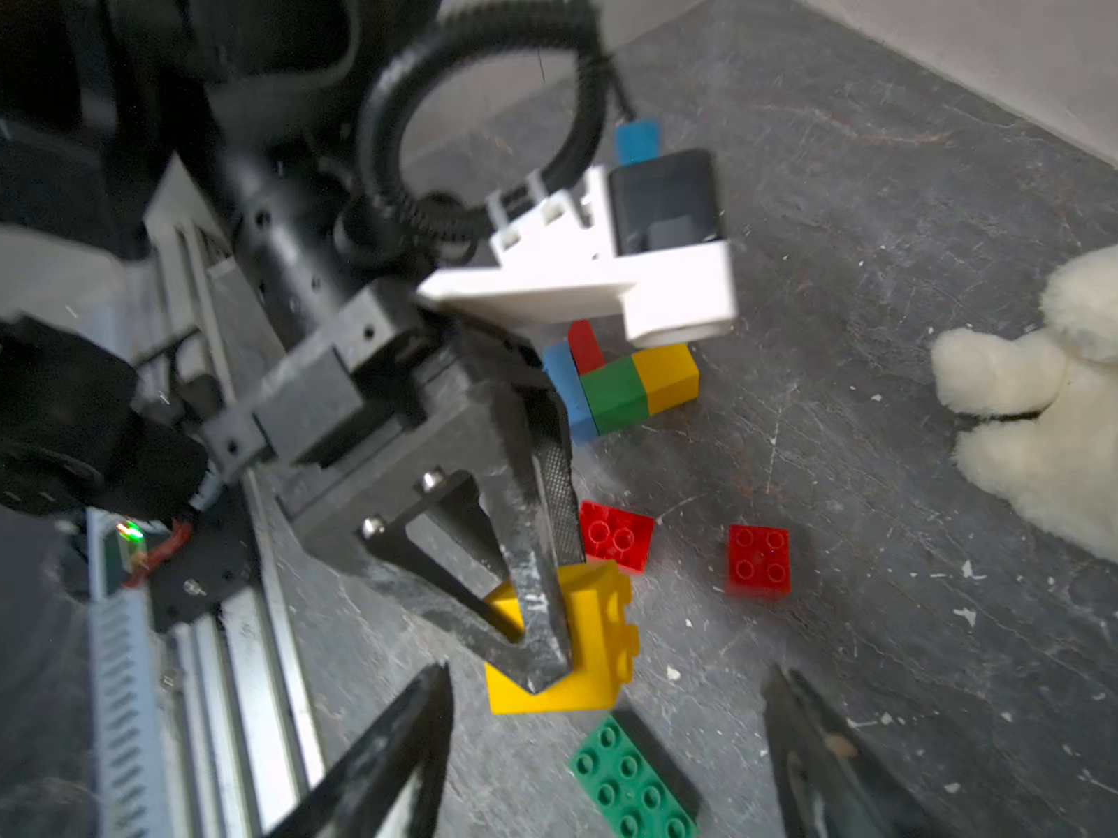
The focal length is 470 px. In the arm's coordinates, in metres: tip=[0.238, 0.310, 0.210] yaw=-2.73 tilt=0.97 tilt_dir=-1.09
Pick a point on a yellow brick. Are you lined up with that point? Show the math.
Yellow brick: pixel (601, 616)
Where the gripper would land if lowered straight down: (656, 693)
Offset right in the picture ≈ -0.009 m
Offset up in the picture ≈ 0.017 m
Picture right, in the arm's axes = (cos(yaw), sin(yaw)) = (cos(-2.73), sin(-2.73)) = (-0.916, -0.400)
Picture up, in the arm's axes = (-sin(yaw), cos(yaw)) = (0.400, -0.916)
Move = offset right * picture right + offset up * picture up = -0.009 * (-0.916, -0.400) + 0.017 * (0.400, -0.916) = (0.015, -0.012) m
Target = tip + move = (0.238, 0.310) + (0.015, -0.012) = (0.253, 0.298) m
Length of the move = sqrt(0.015^2 + (-0.012)^2) = 0.019 m
Lined up (within 0.02 m)? 0.019 < 0.02, so yes
